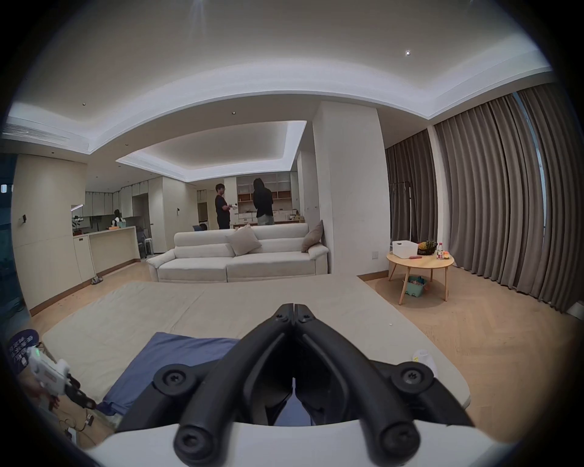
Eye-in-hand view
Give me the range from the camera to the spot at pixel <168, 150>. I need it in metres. ~3.14 m
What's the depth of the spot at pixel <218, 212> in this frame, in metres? ~3.81 m
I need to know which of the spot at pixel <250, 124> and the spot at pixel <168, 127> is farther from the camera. the spot at pixel <250, 124>
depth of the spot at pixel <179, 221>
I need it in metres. ~5.22 m
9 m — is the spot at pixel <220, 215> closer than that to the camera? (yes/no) yes
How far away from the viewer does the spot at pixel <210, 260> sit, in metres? ~2.42 m
